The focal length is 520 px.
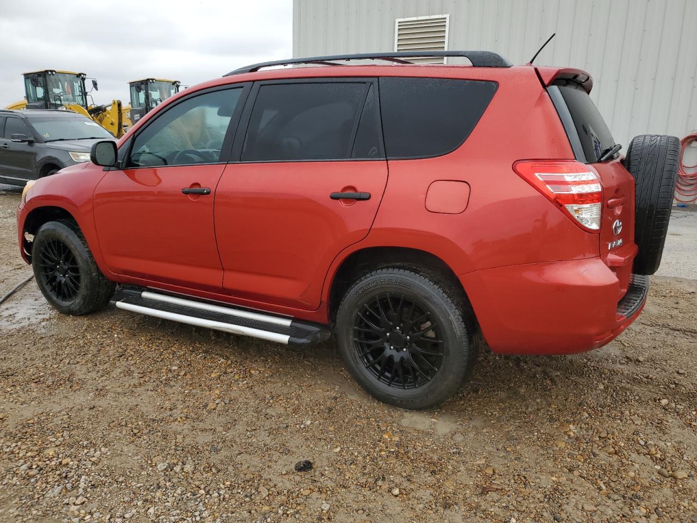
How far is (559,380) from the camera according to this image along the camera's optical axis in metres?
3.16

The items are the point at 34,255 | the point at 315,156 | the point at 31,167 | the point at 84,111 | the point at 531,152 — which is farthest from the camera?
the point at 84,111

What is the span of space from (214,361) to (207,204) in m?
1.03

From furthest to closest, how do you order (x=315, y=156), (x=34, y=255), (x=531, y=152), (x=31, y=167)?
(x=31, y=167)
(x=34, y=255)
(x=315, y=156)
(x=531, y=152)

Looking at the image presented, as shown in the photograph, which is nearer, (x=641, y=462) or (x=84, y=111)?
(x=641, y=462)

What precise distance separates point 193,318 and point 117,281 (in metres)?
1.03

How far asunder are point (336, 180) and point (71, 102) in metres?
19.9

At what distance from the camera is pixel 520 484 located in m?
2.24

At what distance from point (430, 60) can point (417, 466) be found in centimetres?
993

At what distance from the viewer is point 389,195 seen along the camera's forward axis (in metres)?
2.57

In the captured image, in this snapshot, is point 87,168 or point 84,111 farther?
point 84,111

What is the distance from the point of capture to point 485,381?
3156mm

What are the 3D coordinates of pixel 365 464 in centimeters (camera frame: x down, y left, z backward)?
(92, -8, -238)

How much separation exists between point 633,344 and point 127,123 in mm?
19925

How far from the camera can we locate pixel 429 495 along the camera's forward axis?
7.13 ft

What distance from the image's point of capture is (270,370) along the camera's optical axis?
3.29 meters

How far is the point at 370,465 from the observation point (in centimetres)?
237

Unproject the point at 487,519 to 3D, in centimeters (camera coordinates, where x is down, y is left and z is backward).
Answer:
(101, -54, -204)

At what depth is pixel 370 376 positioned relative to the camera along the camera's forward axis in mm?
2850

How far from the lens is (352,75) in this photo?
2.87 meters

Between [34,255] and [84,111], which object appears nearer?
[34,255]

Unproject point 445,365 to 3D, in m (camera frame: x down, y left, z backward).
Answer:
(0.52, -0.48, -2.60)

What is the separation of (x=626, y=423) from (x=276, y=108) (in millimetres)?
2572
